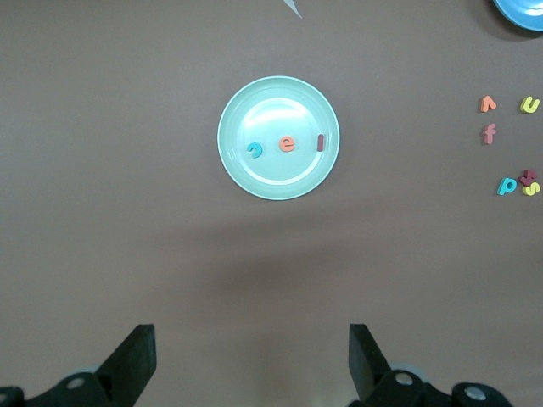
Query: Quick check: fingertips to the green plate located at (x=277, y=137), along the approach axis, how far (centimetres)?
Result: ~39.8 cm
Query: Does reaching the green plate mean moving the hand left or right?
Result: Right
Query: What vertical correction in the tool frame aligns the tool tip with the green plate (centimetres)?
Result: Up 14.4 cm
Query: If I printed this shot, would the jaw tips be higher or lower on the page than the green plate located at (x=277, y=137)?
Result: Lower
